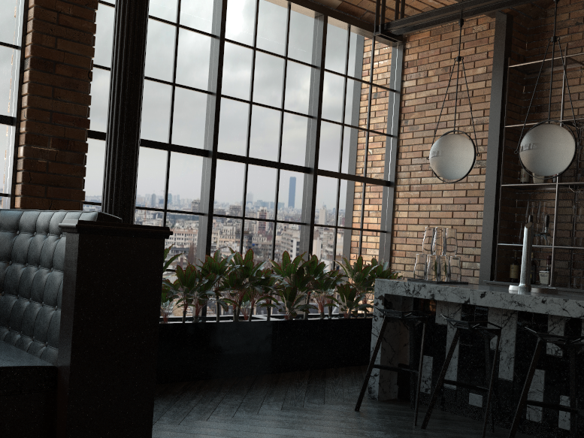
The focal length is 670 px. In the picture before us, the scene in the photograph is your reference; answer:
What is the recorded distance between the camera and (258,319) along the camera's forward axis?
580 centimetres

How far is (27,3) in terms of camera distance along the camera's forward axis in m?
4.76

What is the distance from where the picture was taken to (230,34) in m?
6.05

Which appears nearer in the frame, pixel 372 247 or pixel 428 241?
pixel 428 241

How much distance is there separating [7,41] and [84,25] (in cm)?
56

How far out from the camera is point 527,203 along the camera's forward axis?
21.2ft

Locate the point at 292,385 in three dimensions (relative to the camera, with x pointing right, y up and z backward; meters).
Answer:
(0.01, -1.32, -5.27)

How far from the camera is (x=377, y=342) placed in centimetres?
468

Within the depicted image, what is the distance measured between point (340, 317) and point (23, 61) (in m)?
3.74

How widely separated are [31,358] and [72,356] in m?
0.32

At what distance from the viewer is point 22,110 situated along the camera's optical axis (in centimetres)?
470

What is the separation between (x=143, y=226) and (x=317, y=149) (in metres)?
3.83

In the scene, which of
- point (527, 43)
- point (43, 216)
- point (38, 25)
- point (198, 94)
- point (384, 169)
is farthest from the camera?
point (384, 169)

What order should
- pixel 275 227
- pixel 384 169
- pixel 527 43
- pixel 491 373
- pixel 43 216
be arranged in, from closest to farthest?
pixel 43 216
pixel 491 373
pixel 275 227
pixel 527 43
pixel 384 169

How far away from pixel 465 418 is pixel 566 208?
102 inches

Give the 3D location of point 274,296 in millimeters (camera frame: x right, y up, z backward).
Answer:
(-168, -750, -6434)

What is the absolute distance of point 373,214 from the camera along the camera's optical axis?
290 inches

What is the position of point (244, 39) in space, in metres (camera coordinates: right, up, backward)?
(-0.44, 1.65, -6.16)

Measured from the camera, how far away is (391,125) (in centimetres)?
753

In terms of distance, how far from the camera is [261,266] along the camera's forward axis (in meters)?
5.69

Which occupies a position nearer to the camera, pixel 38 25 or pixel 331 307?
pixel 38 25

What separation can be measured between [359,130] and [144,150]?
261 centimetres

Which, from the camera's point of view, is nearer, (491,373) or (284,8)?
(491,373)
